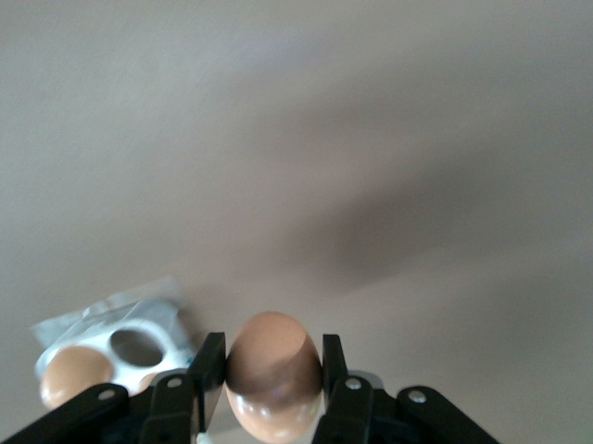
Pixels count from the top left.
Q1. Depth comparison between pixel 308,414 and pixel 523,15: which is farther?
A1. pixel 523,15

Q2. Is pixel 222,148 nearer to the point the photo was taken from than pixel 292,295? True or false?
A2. True

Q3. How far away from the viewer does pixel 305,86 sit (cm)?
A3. 23.0

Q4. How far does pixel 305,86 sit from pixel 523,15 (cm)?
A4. 13.9

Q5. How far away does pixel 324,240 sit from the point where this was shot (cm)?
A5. 26.7

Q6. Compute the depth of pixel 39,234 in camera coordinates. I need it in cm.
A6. 26.4

